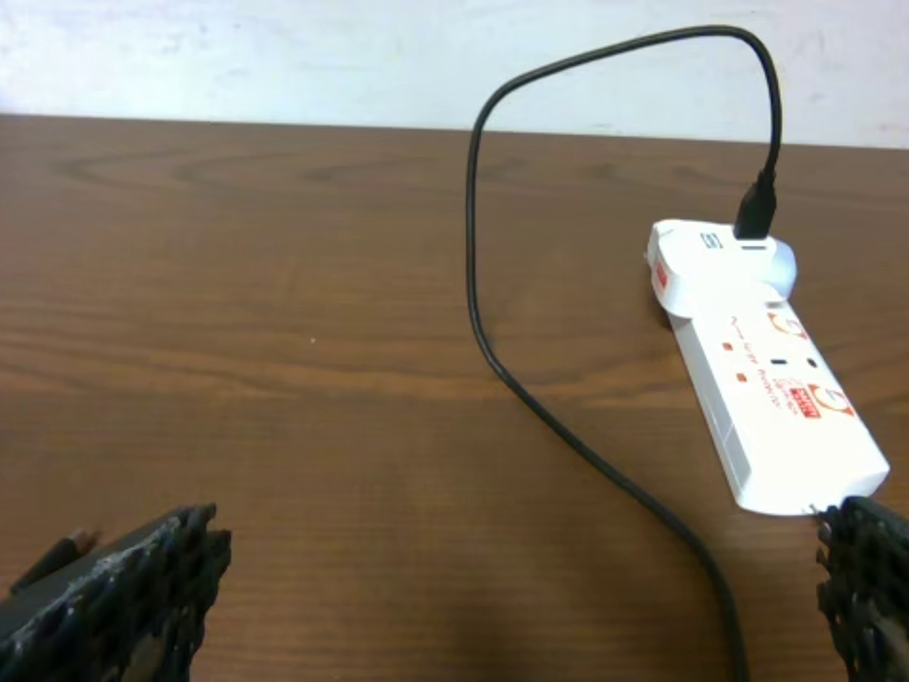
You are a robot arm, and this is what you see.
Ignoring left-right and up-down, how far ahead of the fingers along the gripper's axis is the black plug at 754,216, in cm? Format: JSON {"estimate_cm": 23.4}
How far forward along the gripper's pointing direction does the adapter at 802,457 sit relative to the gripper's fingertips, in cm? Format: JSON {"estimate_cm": 12.6}
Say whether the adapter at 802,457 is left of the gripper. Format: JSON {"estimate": false}
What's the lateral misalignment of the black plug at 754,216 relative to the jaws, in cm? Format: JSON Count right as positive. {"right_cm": 12.2}
